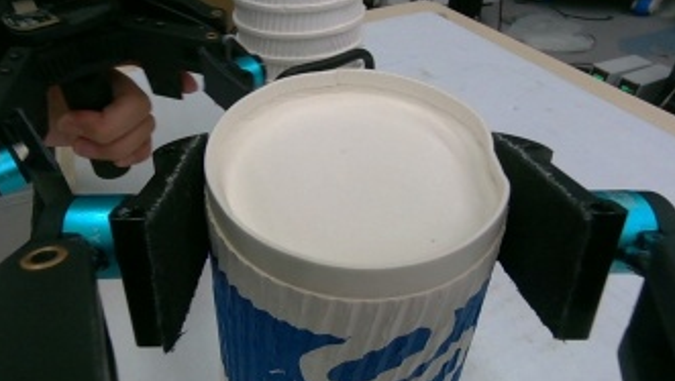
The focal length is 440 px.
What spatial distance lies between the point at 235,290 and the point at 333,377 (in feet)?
0.082

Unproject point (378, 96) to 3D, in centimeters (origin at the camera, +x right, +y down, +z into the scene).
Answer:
(1.0, -2.3, 11.1)

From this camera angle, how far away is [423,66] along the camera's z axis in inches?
20.73

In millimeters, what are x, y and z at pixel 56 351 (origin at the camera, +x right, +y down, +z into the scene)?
(-33, 19, 50)

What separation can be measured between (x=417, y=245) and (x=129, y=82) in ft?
0.704

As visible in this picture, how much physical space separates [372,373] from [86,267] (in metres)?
0.053

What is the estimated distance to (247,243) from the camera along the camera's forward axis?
75 mm

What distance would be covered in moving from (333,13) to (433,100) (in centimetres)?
14.7

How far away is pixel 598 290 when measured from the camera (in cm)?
8.0

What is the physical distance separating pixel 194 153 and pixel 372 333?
2.05 inches

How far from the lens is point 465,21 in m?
0.662

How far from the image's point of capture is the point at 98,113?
0.226m

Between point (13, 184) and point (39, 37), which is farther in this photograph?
point (39, 37)

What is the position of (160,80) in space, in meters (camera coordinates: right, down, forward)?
(-0.090, -0.056, 0.219)

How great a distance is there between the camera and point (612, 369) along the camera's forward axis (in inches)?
9.69

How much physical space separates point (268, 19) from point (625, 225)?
7.87 inches

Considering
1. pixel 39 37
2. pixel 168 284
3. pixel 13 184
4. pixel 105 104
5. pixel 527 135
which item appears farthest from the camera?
pixel 527 135

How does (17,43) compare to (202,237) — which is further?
(17,43)

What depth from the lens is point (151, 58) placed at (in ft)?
0.676

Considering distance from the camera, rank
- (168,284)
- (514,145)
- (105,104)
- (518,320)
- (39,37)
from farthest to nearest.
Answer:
(518,320) > (105,104) > (39,37) > (514,145) > (168,284)

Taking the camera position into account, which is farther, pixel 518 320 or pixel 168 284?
pixel 518 320

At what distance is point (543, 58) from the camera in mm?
562

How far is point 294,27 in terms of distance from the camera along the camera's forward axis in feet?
0.763
